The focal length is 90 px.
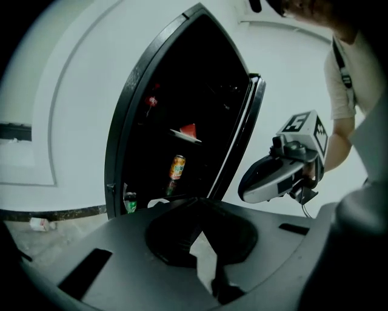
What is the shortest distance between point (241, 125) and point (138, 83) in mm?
354

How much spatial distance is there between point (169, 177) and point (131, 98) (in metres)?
0.388

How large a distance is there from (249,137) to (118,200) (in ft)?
1.469

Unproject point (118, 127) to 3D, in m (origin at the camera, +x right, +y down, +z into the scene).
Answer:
(-0.123, -0.043, 0.117)

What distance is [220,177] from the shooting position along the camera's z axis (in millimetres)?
371

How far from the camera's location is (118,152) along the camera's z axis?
0.129 meters

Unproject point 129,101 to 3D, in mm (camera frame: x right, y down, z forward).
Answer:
(-105, -83, 112)

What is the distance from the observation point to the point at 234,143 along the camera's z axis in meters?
0.352

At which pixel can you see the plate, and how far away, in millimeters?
[183, 136], 343 millimeters

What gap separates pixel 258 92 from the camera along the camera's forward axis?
0.977 feet

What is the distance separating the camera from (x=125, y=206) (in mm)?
210

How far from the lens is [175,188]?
0.465 meters

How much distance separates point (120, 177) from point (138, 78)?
176 mm

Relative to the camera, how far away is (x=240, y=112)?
332 mm

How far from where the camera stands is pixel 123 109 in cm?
11.1
